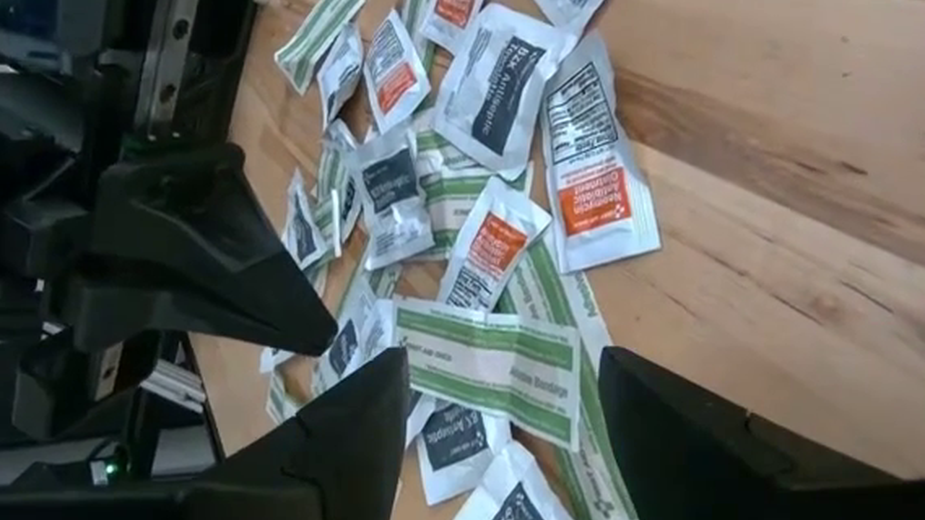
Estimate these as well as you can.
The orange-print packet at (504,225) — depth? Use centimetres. 17.6 centimetres
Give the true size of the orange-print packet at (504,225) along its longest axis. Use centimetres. 4.7 centimetres
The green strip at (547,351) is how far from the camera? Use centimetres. 15.8 centimetres
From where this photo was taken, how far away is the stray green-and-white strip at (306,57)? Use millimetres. 307 millimetres
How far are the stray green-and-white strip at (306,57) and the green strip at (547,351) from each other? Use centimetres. 24.1 centimetres
